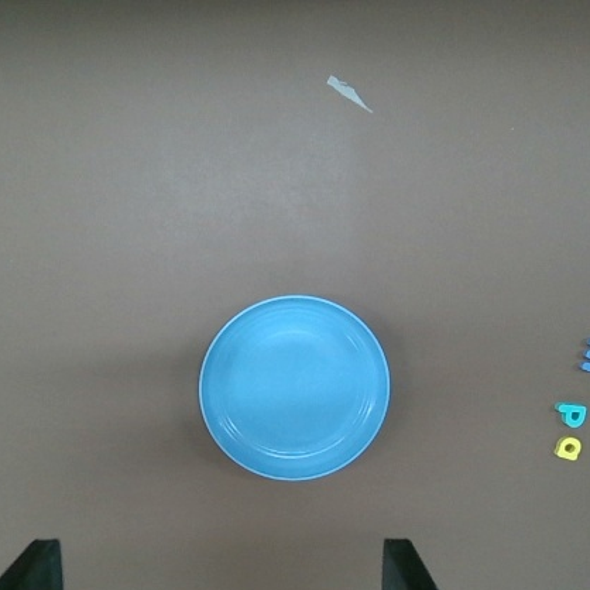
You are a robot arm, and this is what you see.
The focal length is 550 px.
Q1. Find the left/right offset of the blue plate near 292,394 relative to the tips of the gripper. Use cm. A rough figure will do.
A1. Right by 5 cm.

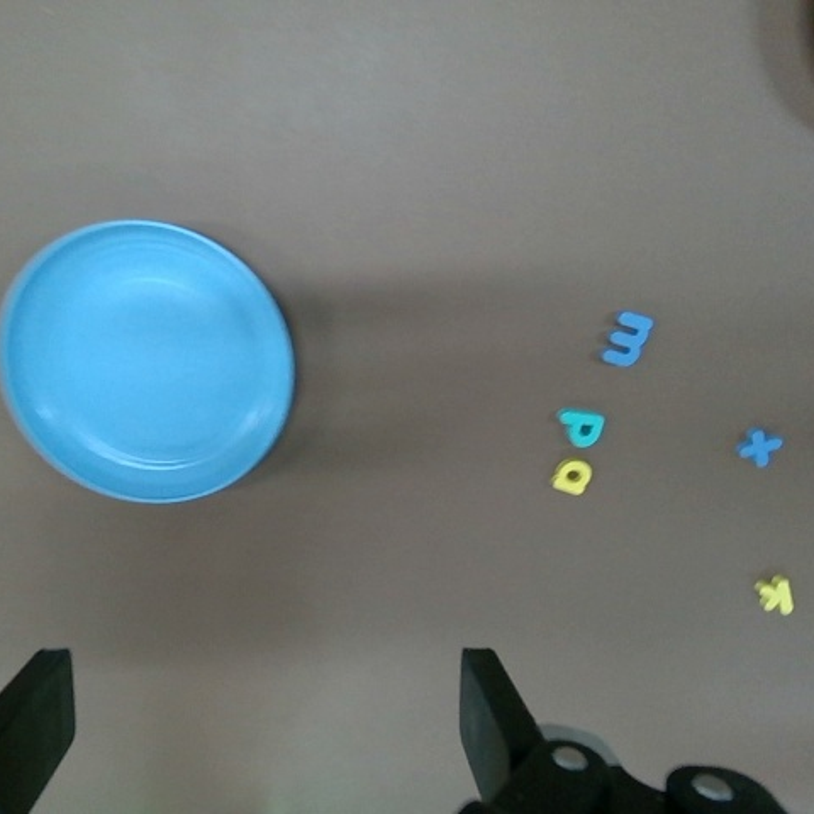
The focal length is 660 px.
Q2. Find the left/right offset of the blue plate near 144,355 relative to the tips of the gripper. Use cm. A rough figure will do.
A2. Left by 11 cm.

